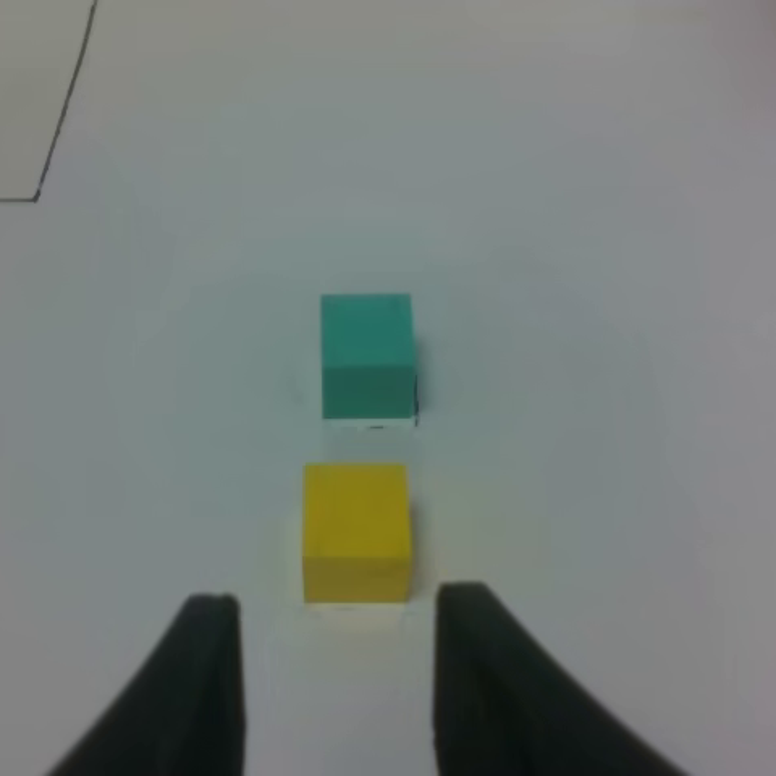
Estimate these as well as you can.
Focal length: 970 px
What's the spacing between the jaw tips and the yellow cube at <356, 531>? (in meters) roughly 0.245 m
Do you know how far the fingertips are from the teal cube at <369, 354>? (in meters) roughly 0.301 m
